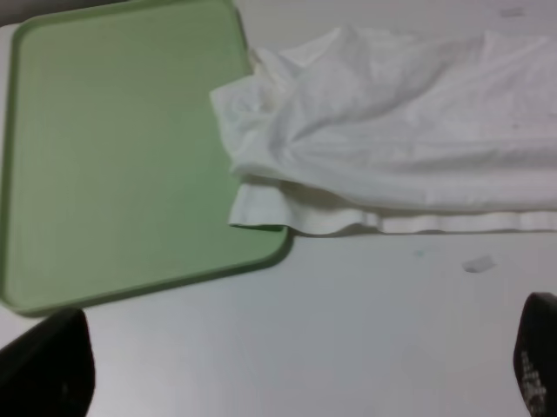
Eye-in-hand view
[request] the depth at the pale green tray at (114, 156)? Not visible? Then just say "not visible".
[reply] 0.514 meters
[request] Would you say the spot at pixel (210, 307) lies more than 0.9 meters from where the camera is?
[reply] No
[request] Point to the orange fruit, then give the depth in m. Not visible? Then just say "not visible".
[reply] not visible
